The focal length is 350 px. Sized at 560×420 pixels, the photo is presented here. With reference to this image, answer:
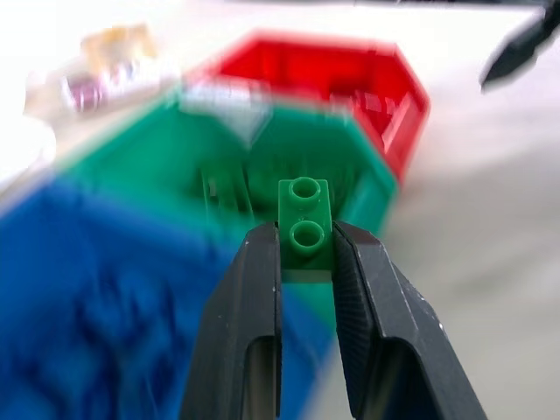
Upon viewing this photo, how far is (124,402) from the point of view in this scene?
0.176 metres

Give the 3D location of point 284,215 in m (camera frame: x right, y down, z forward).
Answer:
(0.001, 0.001, 0.099)

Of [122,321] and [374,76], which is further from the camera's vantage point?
[374,76]

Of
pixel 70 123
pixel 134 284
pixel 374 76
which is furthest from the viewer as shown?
pixel 70 123

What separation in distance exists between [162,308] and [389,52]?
0.917 feet

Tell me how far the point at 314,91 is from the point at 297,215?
0.287 metres

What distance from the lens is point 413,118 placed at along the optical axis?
29.5cm

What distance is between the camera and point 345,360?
71 millimetres

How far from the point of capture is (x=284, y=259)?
0.091 m

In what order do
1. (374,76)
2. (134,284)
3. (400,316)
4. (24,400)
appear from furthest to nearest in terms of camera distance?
(374,76) > (134,284) > (24,400) > (400,316)

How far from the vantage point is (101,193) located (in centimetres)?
18.7

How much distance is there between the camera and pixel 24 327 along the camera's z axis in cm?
18.1

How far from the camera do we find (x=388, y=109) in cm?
31.9

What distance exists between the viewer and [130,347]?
0.193 meters

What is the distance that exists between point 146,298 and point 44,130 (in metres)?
0.277

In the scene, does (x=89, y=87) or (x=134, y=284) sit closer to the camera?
(x=134, y=284)

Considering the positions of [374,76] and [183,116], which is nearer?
[183,116]

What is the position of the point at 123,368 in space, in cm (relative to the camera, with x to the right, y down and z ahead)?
(-8.6, 8.7, 18.7)

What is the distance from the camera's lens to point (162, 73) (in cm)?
42.9

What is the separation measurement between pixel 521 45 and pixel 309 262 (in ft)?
0.960

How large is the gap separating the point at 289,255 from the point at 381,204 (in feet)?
0.527

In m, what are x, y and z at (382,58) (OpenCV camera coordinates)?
(0.093, -0.139, 0.310)

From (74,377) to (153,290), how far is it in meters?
0.060
